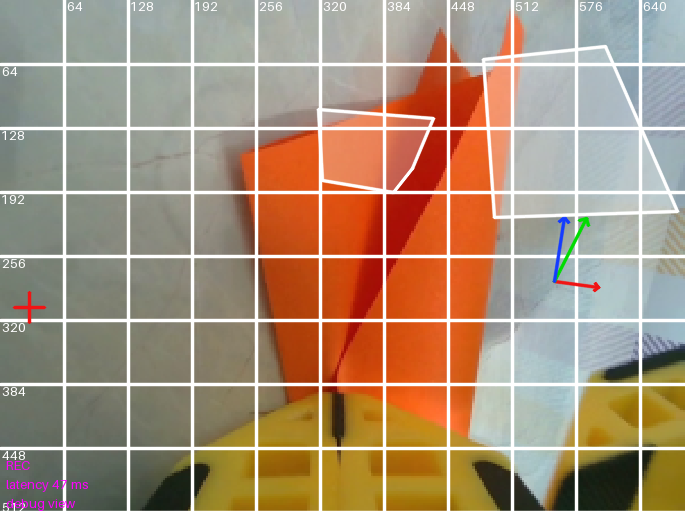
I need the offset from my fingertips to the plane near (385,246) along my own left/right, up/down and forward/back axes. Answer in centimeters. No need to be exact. right by 1; up by 4; forward by 1
